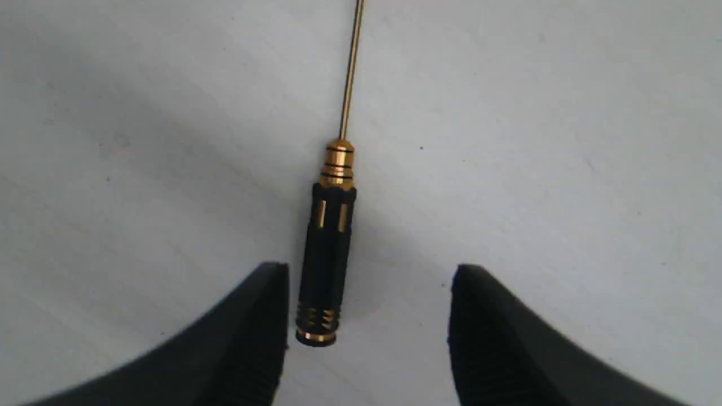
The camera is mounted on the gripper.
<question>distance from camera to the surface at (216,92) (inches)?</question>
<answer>8.5 inches</answer>
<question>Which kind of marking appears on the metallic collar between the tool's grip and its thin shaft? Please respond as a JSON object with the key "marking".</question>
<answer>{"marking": "dark rings"}</answer>
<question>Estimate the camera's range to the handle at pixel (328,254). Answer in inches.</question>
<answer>8.2 inches</answer>
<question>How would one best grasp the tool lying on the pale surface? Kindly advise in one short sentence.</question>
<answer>Grasp it by its thick handle rather than by its slender shaft.</answer>
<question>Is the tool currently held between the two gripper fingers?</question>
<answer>No, it is not held.</answer>
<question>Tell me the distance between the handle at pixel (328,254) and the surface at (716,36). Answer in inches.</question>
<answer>8.0 inches</answer>
